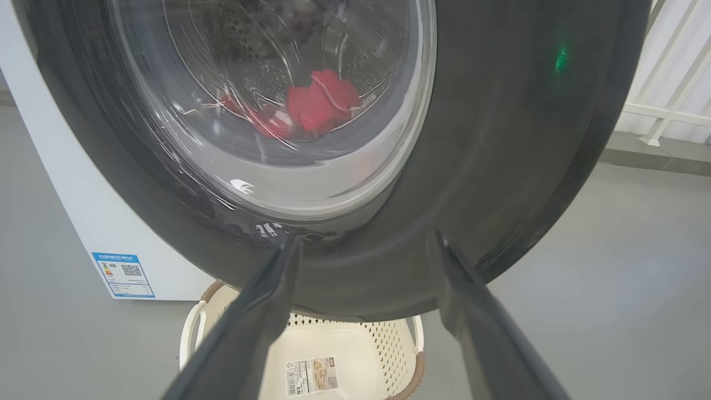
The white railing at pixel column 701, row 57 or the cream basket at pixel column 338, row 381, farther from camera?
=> the white railing
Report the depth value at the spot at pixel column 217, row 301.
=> 46.5 centimeters
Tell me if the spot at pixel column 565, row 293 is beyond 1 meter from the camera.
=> no
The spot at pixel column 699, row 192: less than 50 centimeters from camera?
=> no
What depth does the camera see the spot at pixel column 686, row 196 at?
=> 109.1 centimeters
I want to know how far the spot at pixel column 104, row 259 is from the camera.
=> 50.4 centimeters
